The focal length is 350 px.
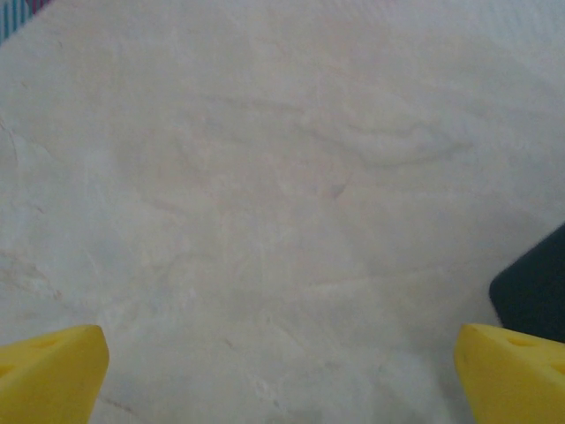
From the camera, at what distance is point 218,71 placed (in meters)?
0.23

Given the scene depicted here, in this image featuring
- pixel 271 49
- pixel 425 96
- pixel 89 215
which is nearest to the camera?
pixel 89 215

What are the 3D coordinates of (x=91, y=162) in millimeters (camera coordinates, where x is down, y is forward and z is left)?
(-27, 188, 102)

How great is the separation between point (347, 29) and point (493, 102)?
117 mm

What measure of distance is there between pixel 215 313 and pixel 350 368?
0.186ft

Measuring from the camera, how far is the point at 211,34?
0.26m

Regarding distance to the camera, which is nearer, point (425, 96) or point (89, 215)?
point (89, 215)

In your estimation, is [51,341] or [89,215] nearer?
[51,341]

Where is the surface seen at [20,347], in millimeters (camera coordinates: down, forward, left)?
(30, 77, 58)

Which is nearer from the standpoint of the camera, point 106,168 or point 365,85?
point 106,168

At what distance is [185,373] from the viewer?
5.10 inches

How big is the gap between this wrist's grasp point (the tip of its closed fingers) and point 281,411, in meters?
0.05

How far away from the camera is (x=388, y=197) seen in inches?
6.83

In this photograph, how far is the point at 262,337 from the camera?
13.6 cm

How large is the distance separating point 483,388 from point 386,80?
193mm

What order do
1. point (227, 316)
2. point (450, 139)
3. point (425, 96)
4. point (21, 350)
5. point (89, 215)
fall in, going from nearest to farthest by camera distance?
point (21, 350)
point (227, 316)
point (89, 215)
point (450, 139)
point (425, 96)

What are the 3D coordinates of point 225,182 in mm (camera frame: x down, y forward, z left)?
(-16, 180, 27)

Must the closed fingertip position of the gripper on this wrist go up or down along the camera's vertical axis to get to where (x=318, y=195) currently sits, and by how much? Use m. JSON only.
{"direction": "up", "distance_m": 0.044}

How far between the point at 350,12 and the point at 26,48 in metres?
0.25

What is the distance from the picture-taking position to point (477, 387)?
0.08 meters

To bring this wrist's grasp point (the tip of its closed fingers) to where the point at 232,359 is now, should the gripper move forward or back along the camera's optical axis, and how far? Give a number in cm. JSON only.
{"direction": "forward", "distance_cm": 3.9}

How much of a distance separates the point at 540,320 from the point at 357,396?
0.224 feet

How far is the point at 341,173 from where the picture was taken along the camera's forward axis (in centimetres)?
18.2

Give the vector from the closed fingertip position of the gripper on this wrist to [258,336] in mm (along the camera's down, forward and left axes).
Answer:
(14, 44, 8)

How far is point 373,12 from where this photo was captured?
0.27 meters

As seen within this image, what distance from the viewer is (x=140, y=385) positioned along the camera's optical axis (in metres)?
0.13

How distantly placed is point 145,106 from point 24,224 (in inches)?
3.74
